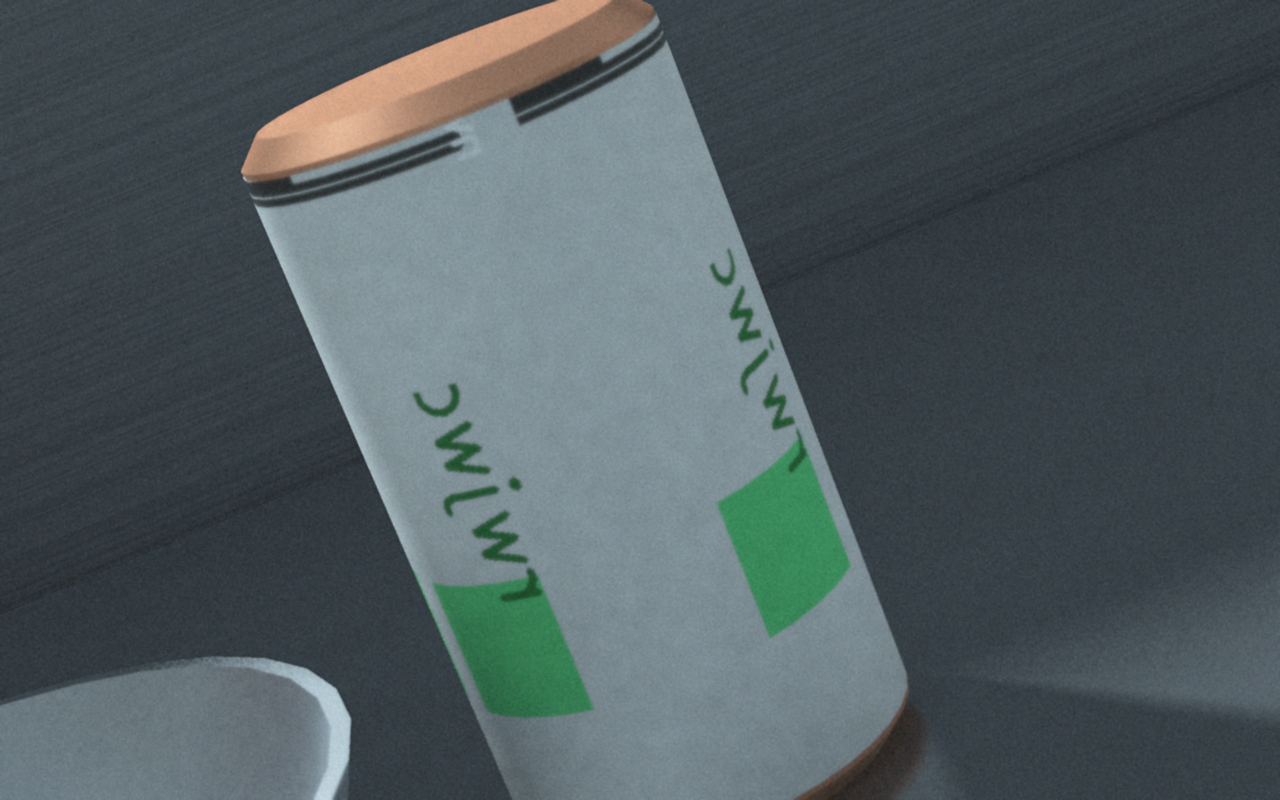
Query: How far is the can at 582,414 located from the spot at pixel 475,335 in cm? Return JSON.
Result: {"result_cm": 2}
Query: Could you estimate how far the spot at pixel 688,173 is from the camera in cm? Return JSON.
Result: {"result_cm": 35}
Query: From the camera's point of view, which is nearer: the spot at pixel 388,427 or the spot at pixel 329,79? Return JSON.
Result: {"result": "spot at pixel 388,427"}
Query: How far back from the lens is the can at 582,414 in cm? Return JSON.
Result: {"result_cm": 34}
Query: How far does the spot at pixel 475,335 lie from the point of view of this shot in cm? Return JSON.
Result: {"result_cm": 34}
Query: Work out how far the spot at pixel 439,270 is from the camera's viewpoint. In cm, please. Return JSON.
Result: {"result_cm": 33}
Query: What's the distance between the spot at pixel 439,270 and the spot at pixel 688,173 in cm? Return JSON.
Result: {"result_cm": 4}
